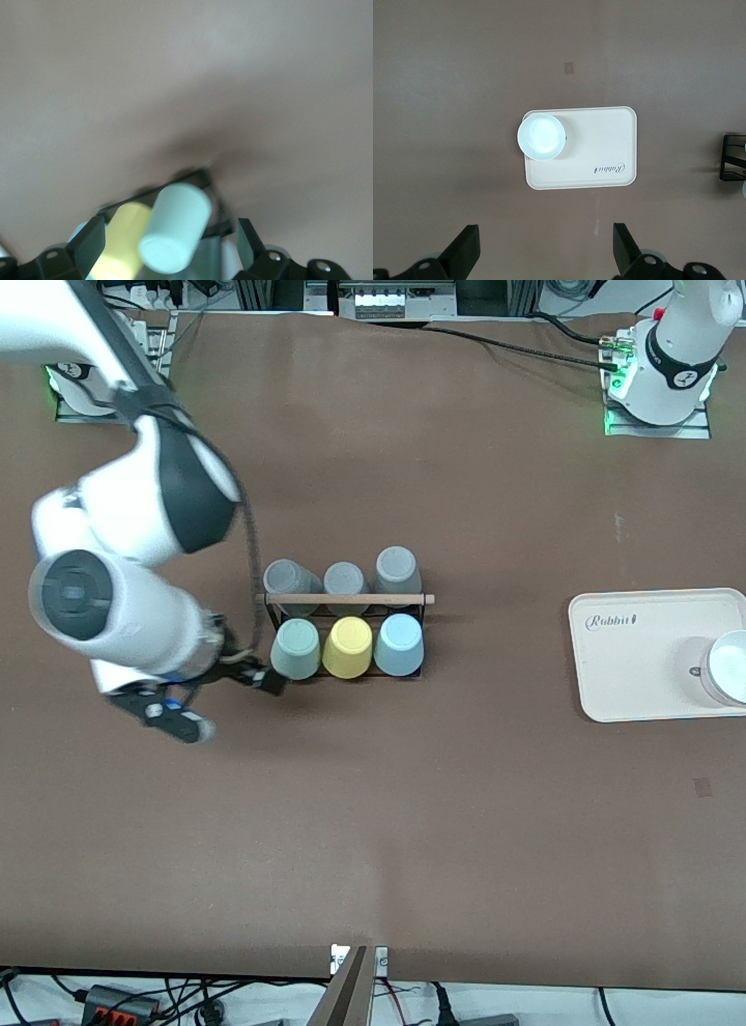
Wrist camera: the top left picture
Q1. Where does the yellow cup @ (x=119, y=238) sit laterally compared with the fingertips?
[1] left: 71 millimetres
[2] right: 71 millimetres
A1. 1

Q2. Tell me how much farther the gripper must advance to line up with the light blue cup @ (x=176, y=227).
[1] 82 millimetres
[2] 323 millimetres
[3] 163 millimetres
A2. 1

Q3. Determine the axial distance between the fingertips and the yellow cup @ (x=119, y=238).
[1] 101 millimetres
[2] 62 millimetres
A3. 1

